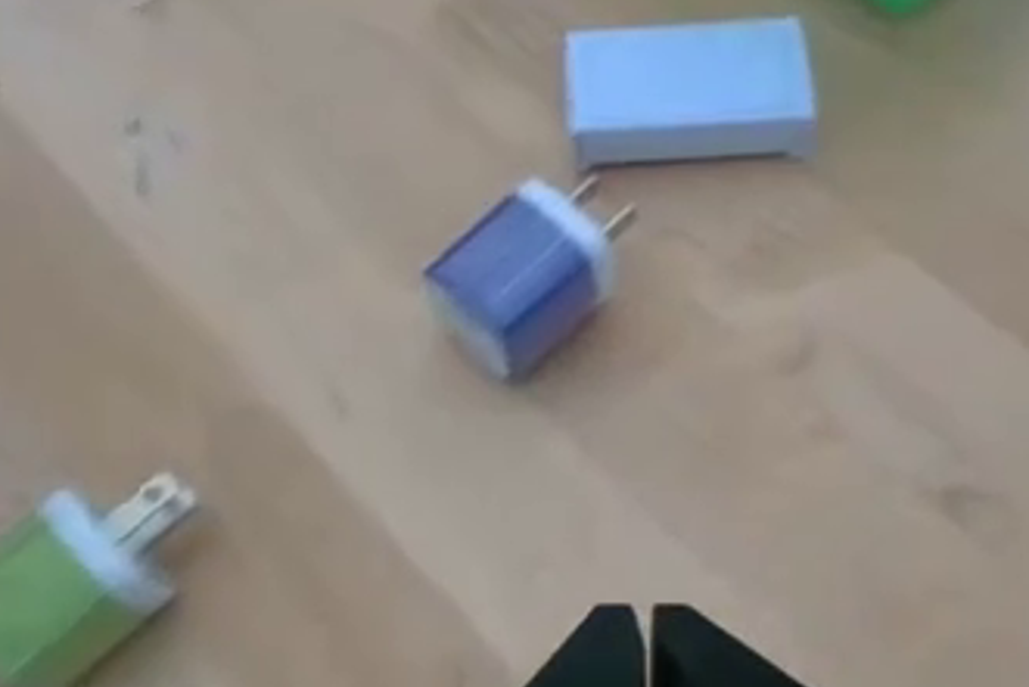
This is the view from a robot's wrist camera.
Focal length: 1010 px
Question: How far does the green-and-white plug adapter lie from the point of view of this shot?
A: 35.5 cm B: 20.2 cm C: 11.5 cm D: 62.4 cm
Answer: B: 20.2 cm

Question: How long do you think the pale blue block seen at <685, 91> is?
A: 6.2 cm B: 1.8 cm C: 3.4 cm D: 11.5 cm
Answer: A: 6.2 cm

